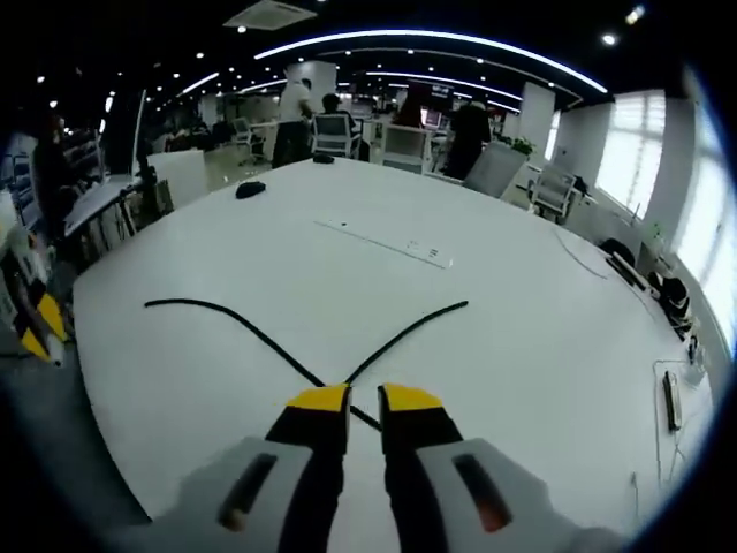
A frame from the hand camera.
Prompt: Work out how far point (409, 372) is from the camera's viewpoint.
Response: 25.8 cm

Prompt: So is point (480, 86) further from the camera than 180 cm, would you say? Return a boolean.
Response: true

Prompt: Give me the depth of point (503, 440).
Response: 18.9 cm

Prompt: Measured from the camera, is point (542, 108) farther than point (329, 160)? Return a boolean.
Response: true

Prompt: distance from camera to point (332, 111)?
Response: 223.7 cm

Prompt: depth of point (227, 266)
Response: 37.2 cm

